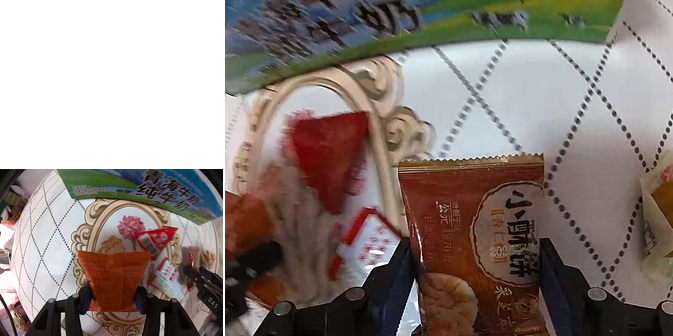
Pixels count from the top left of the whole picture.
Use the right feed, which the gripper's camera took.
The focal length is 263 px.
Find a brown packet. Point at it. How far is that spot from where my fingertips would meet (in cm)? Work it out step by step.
Where the fingertips would meet: at (476, 246), depth ≈ 12.9 cm
Brown packet: at (479, 247), depth ≈ 9.7 cm
Ahead = object depth − fingertip depth = 9.7 − 12.9 = -3.2 cm
Right of the fingertips ≈ 0.1 cm
Down from the fingertips ≈ -0.9 cm
Total distance = √(ahead² + right² + down²) = √((-3.2)² + 0.1² + (-0.9)²) = 3.3 cm
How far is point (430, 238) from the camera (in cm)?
9.6
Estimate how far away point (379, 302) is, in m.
0.071
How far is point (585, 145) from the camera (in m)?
0.103
